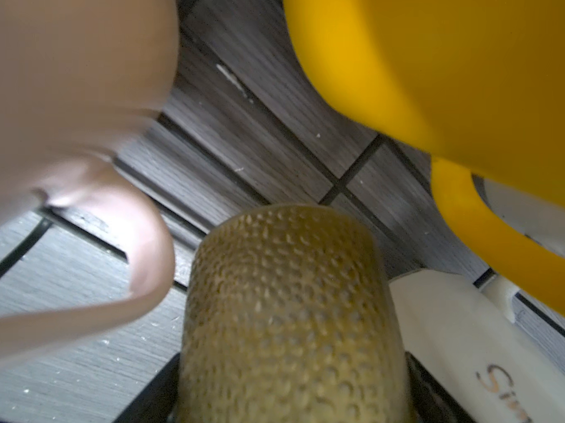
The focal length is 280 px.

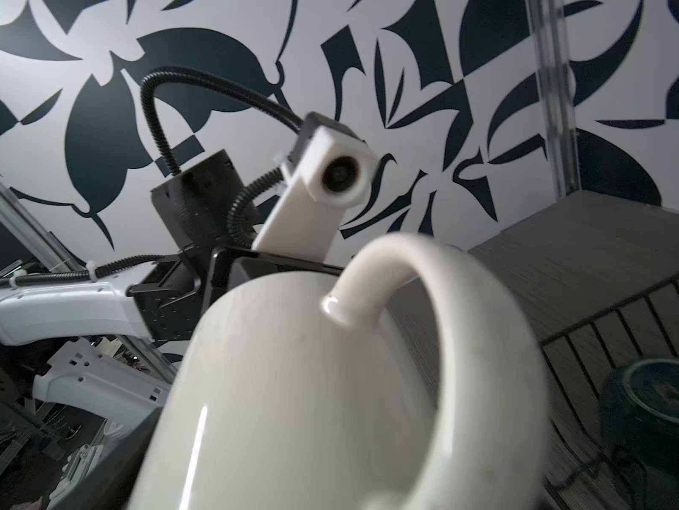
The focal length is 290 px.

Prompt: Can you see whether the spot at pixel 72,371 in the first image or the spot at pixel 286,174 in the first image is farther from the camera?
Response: spot at pixel 72,371 in the first image

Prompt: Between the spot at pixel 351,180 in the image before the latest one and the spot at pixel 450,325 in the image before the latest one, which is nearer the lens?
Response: spot at pixel 450,325 in the image before the latest one

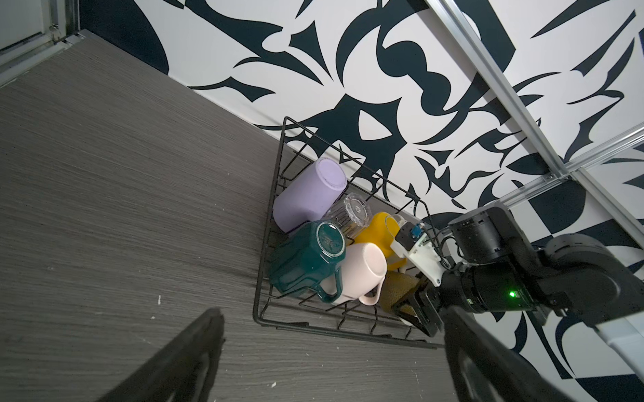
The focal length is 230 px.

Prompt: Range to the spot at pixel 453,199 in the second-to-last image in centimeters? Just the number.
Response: 67.7

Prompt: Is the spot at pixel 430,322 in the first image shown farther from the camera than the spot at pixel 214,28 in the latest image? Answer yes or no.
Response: No

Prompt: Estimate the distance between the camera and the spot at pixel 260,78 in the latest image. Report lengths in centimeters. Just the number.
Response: 49.8

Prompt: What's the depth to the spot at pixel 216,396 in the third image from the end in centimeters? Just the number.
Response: 6.5

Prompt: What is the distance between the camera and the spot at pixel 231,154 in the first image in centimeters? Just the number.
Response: 12.4

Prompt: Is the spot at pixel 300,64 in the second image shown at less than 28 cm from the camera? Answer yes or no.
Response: No

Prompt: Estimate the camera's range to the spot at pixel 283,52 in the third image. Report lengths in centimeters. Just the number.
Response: 46.1

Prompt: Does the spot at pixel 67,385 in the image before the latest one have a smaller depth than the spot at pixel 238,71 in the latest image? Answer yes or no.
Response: Yes

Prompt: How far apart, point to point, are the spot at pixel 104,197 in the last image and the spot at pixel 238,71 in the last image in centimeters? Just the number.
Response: 32.8

